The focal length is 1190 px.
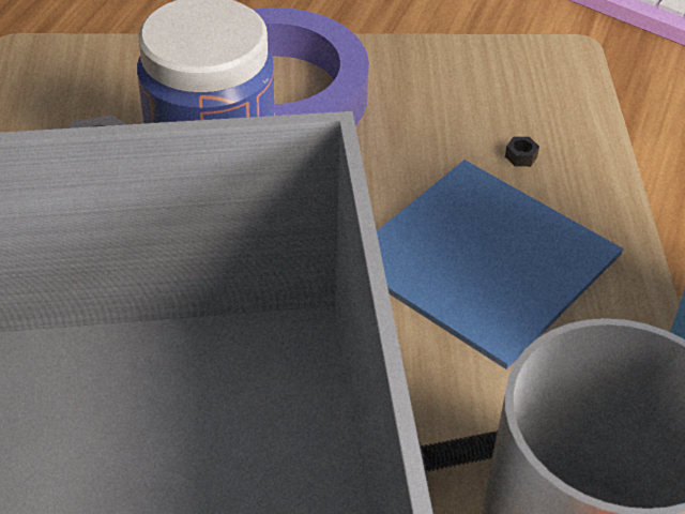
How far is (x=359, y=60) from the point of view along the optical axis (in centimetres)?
68.7

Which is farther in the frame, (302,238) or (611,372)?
(302,238)

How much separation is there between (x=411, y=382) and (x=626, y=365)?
0.124m

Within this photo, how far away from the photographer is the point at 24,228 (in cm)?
52.2

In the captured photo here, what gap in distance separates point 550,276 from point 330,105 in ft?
0.516

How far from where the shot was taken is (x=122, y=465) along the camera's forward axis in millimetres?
518

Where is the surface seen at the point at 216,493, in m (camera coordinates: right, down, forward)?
(-0.054, 0.101, 0.509)

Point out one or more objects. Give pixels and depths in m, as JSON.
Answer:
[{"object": "mug", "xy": [629, 428], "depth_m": 0.485}, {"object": "nut", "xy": [526, 154], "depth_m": 0.656}, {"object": "tile", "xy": [489, 261], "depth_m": 0.605}]

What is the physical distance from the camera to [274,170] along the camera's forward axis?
51.5cm

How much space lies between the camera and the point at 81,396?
1.780 ft

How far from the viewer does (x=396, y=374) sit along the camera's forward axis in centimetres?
40.7

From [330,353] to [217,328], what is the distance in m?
0.056

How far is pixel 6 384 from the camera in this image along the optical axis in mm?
546

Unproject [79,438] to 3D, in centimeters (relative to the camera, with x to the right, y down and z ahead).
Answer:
(-11.6, 8.0, 52.7)

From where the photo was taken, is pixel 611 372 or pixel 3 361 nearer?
pixel 611 372

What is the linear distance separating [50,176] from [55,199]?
0.014m

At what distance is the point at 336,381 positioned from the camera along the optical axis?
1.809 ft
